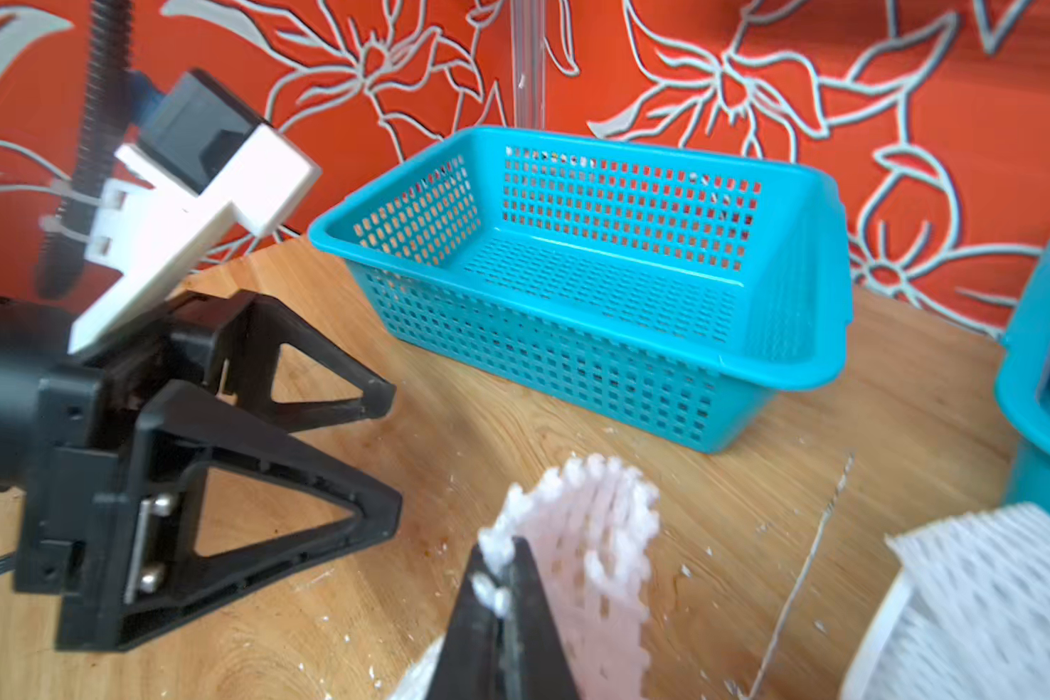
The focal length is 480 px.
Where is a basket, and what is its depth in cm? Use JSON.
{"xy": [627, 276], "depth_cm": 47.9}
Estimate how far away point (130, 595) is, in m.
0.133
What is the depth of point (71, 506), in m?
0.132
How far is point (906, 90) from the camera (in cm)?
40.2
